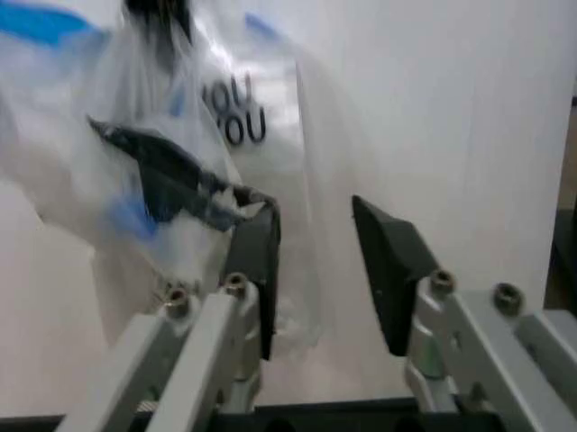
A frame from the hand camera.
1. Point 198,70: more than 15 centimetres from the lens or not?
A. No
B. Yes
B
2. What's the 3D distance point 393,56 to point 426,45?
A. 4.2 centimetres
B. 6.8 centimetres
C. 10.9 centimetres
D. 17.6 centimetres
A
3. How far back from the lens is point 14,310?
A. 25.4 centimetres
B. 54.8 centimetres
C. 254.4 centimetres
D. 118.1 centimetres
B
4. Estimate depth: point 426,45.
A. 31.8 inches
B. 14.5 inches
B
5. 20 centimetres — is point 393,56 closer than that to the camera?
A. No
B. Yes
A
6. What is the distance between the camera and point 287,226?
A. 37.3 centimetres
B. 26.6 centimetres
A
